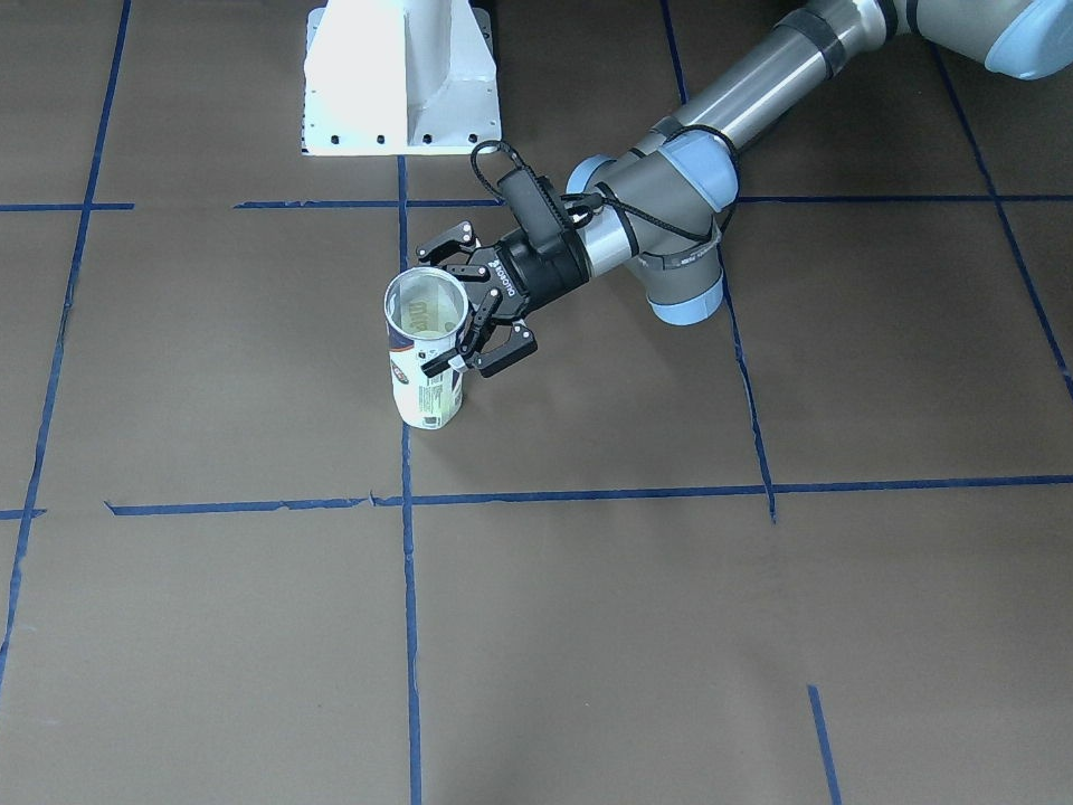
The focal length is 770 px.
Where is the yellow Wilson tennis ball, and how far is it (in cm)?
(419, 312), 76.5 cm
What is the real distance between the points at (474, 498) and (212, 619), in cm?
29.5
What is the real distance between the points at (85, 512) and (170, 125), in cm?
53.1
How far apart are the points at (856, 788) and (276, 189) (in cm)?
93.2
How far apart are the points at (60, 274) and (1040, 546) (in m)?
1.159
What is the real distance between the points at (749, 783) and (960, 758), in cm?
21.5
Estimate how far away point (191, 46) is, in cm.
108.9
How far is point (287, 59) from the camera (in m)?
1.082
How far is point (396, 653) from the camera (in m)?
0.768
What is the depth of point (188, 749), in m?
0.726
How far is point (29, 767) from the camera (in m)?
0.715
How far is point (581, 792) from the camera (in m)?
0.724
